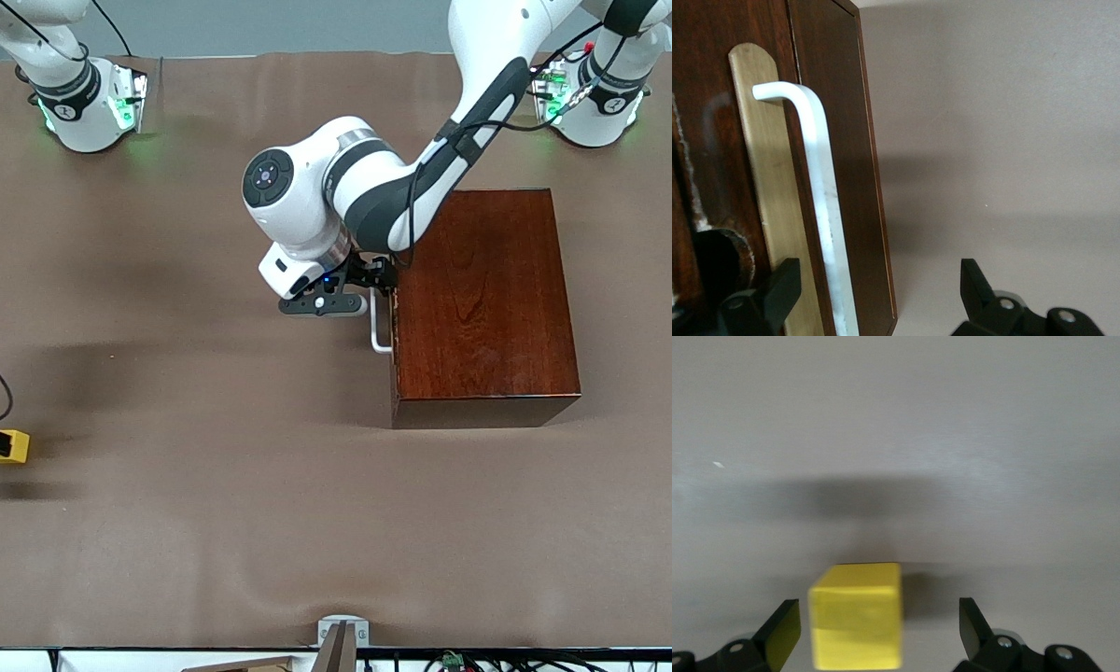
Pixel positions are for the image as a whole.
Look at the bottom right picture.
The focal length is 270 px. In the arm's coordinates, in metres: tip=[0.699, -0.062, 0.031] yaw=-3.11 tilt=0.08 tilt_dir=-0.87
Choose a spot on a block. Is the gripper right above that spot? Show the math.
Block: pixel (857, 615)
Where the gripper would land: (879, 603)
Gap right in the picture ≈ -0.011 m
Gap up in the picture ≈ -0.002 m
Picture right, in the arm's axes = (cos(yaw), sin(yaw)) = (cos(-3.11), sin(-3.11)) = (-1.000, -0.032)
Picture up, in the arm's axes = (-sin(yaw), cos(yaw)) = (0.032, -1.000)
Move = gap right · picture right + gap up · picture up = -0.011 · (-1.000, -0.032) + (-0.002) · (0.032, -1.000) = (0.011, 0.002) m
Goal = tip + move = (0.699, -0.062) + (0.011, 0.002) = (0.710, -0.060) m
Distance to move = √(0.011² + 0.002²) = 0.011 m
Lined up (within 0.02 m)? 0.011 < 0.02, so yes
